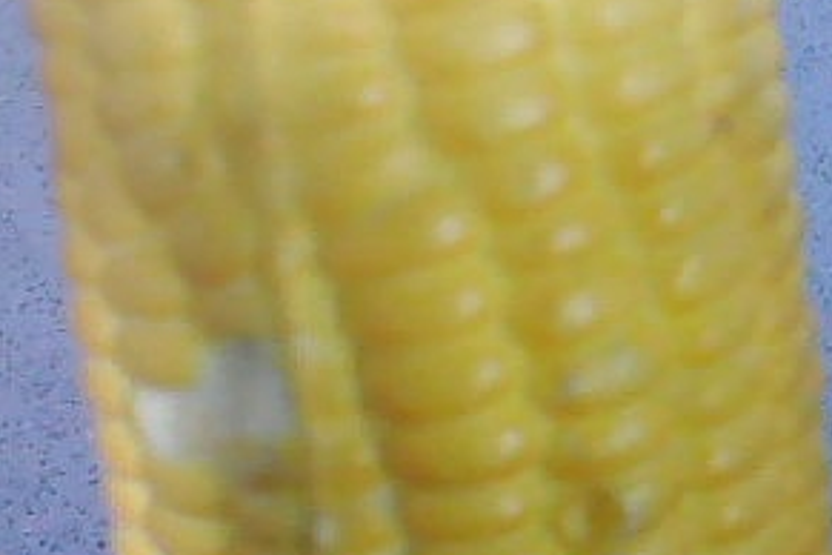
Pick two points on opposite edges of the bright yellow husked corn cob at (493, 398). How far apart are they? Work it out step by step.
Real size ≈ 4.6 cm
Edges: (103, 453), (816, 354)
Size in the image = sqrt((816 - 103)^2 + (453 - 354)^2) = 720 px
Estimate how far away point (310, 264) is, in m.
0.08
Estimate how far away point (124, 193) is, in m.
0.08
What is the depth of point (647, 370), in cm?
8.5
